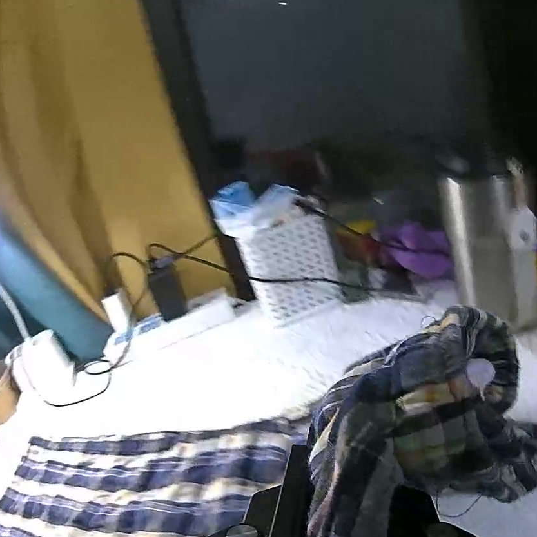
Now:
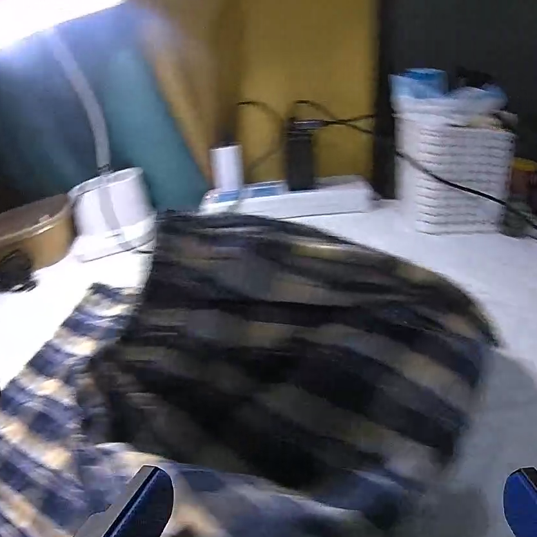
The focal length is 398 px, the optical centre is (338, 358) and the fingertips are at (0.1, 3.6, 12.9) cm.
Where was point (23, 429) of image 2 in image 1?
out of view
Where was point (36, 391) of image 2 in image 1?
[6, 524]
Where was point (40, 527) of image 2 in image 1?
out of view
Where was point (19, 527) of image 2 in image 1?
out of view
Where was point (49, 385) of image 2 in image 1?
[14, 519]
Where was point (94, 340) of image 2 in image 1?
[38, 482]
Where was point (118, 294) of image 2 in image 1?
[49, 443]
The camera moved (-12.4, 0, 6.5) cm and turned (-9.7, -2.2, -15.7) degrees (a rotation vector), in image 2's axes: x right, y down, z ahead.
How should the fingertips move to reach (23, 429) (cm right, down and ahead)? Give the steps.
Same point in image 1: out of view, so can't triangulate
Estimated depth ≈ 19.8 cm
Right of the camera ≈ -20.7 cm
Down from the camera ≈ 4.6 cm
From the fingertips = (right, down, depth) − fingertips = (-20.7, 4.6, 19.8) − (0.1, 3.6, 12.9) = (-20.8, 1.0, 6.9) cm
Would closing now pinch that exact spot? no
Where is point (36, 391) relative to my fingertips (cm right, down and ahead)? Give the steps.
Same point in image 1: (6, 524)
Lens distortion: too large to triangulate
Estimated depth ≈ 22.4 cm
Right of the camera ≈ -21.6 cm
Down from the camera ≈ 2.3 cm
From the fingertips = (right, down, depth) − fingertips = (-21.6, 2.3, 22.4) − (0.1, 3.6, 12.9) = (-21.7, -1.3, 9.5) cm
Would closing now pinch that exact spot? no
